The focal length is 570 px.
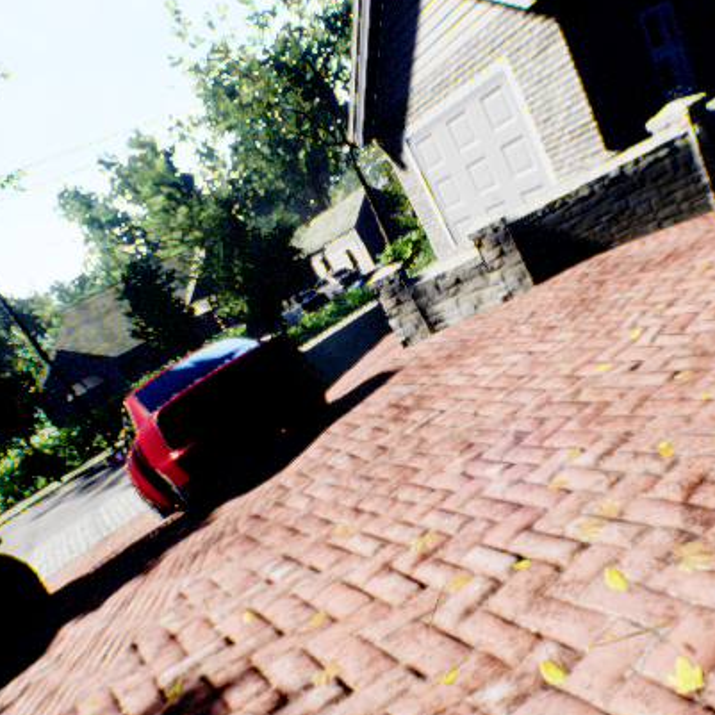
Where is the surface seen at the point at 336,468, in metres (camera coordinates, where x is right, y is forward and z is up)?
(-0.15, 4.51, -0.89)

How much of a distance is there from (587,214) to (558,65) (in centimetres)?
429

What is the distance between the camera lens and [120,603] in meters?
4.93

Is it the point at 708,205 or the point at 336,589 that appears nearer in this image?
the point at 336,589

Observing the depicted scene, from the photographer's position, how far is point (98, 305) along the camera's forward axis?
41.6 meters

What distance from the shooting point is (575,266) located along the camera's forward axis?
6.20 meters

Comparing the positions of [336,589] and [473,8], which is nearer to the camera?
[336,589]

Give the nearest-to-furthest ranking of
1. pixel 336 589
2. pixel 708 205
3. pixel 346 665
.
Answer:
pixel 346 665 < pixel 336 589 < pixel 708 205

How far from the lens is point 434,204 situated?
13025 millimetres

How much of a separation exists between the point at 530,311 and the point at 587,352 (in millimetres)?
1746

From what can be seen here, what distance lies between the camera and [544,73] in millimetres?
9324

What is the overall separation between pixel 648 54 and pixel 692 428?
387 inches

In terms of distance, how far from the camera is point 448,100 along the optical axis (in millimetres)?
11197

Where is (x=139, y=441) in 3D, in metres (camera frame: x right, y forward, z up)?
(-2.26, 6.24, -0.91)

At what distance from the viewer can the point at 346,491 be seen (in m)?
3.97

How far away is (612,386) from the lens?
3242mm

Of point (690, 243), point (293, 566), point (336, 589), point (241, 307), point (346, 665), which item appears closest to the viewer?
point (346, 665)

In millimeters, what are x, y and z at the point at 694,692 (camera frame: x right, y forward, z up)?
(922, 1408, -919)

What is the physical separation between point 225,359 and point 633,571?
5191mm

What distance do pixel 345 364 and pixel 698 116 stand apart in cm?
798

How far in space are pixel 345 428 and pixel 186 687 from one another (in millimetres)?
2811

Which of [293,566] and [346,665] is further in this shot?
[293,566]

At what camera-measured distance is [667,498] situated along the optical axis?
214 cm
